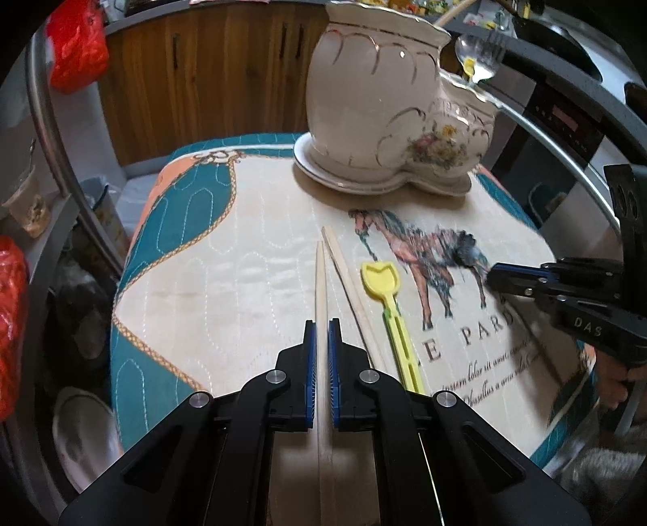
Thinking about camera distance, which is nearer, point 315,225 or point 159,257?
point 159,257

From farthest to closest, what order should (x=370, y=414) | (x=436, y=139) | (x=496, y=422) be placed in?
(x=436, y=139) > (x=496, y=422) > (x=370, y=414)

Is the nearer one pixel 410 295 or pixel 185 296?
pixel 185 296

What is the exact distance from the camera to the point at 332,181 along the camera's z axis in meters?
0.18

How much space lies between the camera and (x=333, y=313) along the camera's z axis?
0.14m

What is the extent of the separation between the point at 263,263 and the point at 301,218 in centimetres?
4.7

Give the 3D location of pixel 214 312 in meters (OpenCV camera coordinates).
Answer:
(-0.061, 0.025, 0.127)

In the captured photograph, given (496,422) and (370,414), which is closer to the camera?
(370,414)

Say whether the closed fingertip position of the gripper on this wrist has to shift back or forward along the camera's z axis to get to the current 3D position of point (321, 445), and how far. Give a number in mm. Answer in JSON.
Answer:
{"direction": "back", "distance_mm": 33}

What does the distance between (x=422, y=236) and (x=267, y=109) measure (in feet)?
3.15

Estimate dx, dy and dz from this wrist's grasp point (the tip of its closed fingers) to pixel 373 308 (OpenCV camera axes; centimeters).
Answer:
(3.0, -1.1, 1.6)

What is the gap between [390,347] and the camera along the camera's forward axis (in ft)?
0.43

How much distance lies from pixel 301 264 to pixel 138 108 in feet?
3.53

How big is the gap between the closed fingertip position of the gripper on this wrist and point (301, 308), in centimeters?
1.9

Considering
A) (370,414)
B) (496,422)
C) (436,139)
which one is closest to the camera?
(370,414)

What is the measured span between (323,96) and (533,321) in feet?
0.80

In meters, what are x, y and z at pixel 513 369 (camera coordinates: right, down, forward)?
(0.137, 0.074, 0.131)

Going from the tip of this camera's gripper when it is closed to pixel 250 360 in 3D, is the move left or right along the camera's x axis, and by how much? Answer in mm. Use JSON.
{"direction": "left", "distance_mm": 37}

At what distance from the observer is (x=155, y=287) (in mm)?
126

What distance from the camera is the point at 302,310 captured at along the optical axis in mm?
138

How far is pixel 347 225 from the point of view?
181mm

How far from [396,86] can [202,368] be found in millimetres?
188

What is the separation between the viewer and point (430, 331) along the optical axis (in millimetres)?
141

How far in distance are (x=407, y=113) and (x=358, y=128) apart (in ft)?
0.11

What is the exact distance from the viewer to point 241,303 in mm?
134

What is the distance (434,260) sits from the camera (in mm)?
176

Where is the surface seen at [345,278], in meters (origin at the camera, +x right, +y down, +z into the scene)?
(0.013, 0.007, 0.151)
